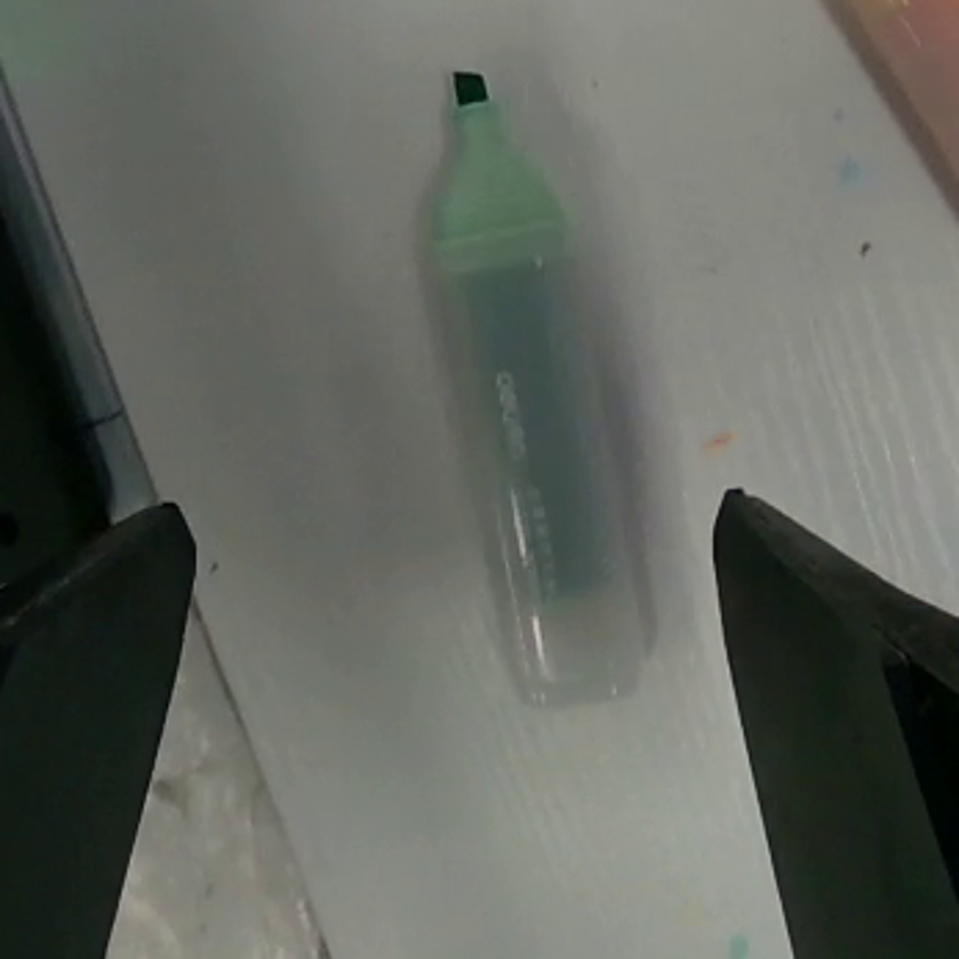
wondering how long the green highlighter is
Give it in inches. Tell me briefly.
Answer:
Maybe 4.2 inches.
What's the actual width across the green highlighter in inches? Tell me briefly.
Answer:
It measures about 0.9 inches.
